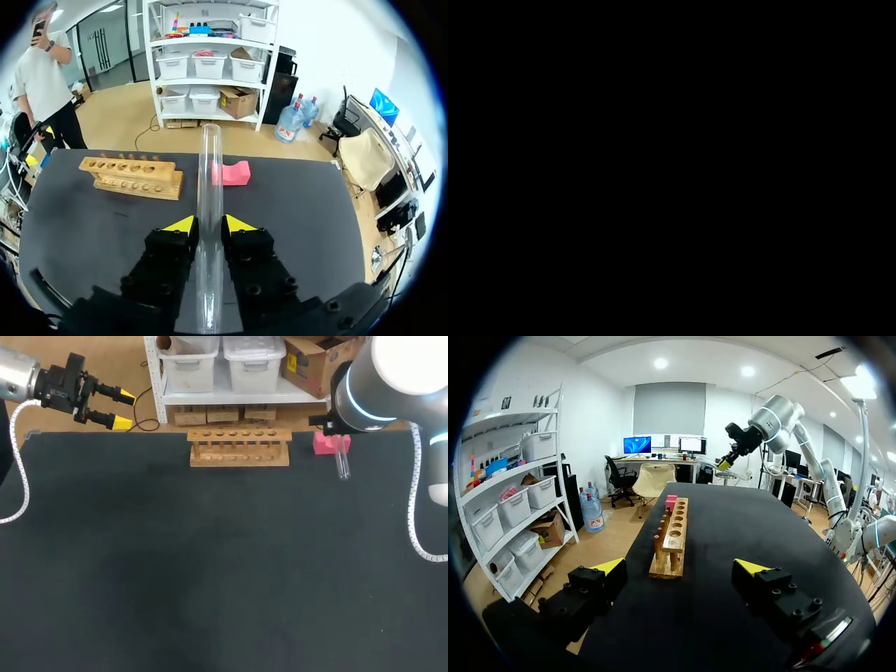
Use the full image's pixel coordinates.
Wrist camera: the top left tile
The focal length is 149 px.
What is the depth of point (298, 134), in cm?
169.3
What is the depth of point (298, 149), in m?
1.52
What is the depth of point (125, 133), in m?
1.60
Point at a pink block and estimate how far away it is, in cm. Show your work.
Pixel: (232, 173)
Edges: (236, 162), (236, 185)
Size in the image = 185 - 162 = 23 px
Actual size ≈ 5.1 cm
Distance = focal length * actual size / size in the image = 149 * 5.1 / 23 = 33.0 cm
